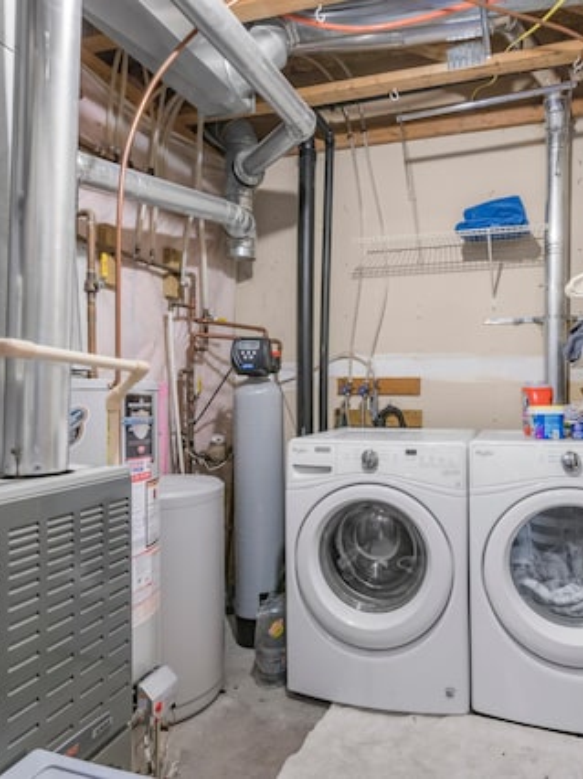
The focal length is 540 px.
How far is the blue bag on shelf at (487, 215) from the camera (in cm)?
255.5
